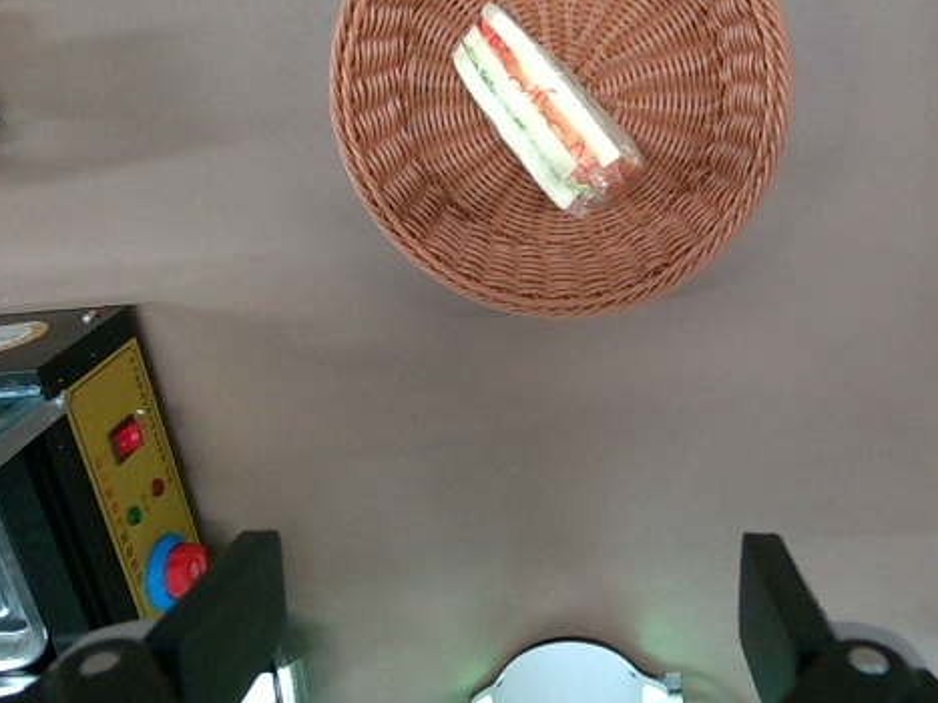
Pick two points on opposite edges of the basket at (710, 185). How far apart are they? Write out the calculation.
Physical size ≈ 28.9 cm
Edges: (330, 80), (790, 80)
Size in pixels = 790 − 330 = 460 px
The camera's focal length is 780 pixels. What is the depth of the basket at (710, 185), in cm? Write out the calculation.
Depth = focal length × physical size / size in pixels = 780 × 28.9 / 460 = 49.0 cm
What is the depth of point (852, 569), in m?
0.694
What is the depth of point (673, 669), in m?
0.734
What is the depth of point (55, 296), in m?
0.599
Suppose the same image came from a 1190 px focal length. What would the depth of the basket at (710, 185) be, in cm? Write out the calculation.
Depth = focal length × physical size / size in pixels = 1190 × 28.9 / 460 = 74.8 cm
